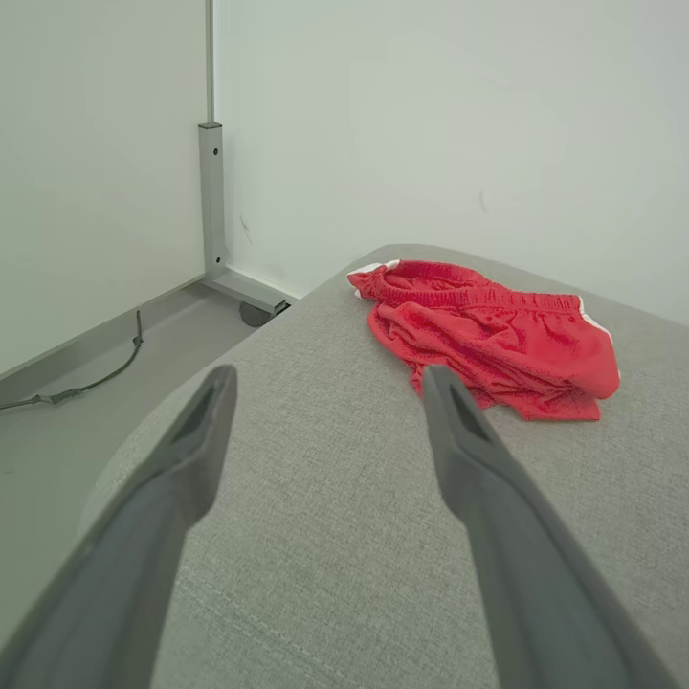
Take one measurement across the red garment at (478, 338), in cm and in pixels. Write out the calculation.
True span ≈ 18.1 cm
Opposite edges: (370, 313), (619, 371)
Apparent span = √((619 - 370)² + (371 - 313)²) = 256 px
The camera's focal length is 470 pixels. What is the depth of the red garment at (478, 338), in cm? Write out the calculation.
Distance = focal length · true span / apparent span = 470 · 18.1 / 256 = 33.2 cm
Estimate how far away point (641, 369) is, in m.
0.368
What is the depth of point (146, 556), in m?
0.065
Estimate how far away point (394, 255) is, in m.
0.568
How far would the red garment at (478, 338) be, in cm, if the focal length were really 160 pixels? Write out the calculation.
Distance = focal length · true span / apparent span = 160 · 18.1 / 256 = 11.3 cm
